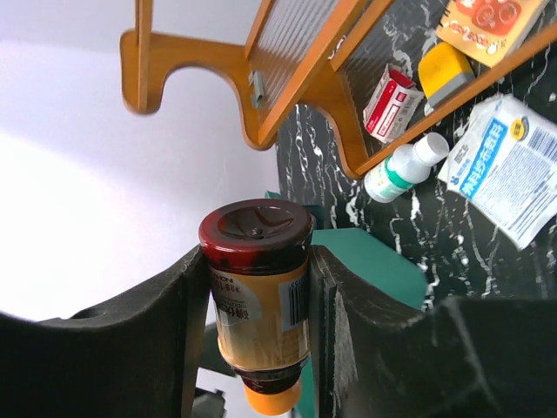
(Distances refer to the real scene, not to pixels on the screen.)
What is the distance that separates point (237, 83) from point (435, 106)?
0.234 m

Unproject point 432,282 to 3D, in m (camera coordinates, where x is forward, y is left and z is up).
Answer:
(0.383, -0.173, -0.079)

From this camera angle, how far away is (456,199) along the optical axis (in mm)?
349

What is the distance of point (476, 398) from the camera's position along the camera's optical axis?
0.035 metres

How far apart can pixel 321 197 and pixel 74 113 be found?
492 mm

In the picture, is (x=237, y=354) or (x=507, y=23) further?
(x=507, y=23)

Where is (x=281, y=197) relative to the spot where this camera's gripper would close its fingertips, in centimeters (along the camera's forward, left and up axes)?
(59.8, -1.3, 4.9)

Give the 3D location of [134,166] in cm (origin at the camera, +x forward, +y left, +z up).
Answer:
(67.6, 28.7, 9.0)

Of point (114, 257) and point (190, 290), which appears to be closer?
point (190, 290)

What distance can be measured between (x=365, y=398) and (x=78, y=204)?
68.7 cm

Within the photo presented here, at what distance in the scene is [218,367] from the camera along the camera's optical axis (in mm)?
322

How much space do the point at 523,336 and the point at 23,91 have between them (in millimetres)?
796

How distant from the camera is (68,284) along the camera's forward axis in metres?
0.612

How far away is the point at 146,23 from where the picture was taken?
27.1 centimetres

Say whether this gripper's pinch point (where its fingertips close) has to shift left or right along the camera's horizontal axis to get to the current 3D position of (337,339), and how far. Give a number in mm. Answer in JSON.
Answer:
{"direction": "right", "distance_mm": 23}

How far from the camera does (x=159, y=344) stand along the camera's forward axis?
7.6 centimetres

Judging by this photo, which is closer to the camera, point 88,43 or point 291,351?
point 291,351

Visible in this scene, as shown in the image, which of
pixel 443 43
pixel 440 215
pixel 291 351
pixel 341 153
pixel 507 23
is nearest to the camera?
pixel 291 351

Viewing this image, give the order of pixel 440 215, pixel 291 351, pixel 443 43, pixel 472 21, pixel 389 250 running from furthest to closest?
1. pixel 389 250
2. pixel 440 215
3. pixel 443 43
4. pixel 472 21
5. pixel 291 351

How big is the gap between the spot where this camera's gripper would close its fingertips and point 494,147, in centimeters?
25.3

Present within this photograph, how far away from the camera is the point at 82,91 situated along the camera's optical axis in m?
0.654

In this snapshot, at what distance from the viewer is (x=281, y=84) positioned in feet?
1.192

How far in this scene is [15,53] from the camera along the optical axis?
617mm

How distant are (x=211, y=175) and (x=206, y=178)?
1.4 centimetres

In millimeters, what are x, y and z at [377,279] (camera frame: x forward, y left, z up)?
(363, -104, -71)

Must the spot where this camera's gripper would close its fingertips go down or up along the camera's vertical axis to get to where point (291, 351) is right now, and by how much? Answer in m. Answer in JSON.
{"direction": "down", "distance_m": 0.036}

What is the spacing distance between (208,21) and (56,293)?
561mm
